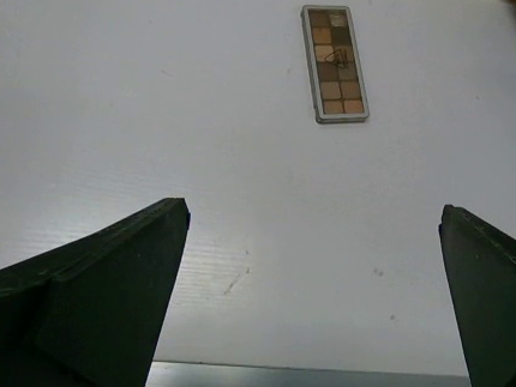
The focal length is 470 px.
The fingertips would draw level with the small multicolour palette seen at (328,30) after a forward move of 33.1 cm.
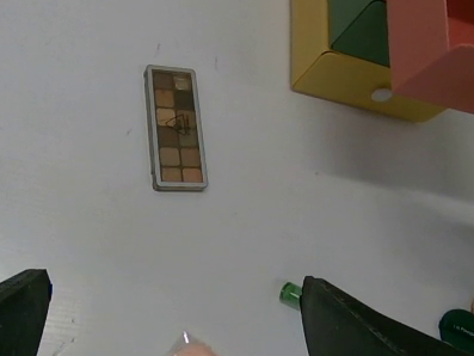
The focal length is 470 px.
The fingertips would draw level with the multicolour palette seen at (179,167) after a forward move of 24.9 cm.
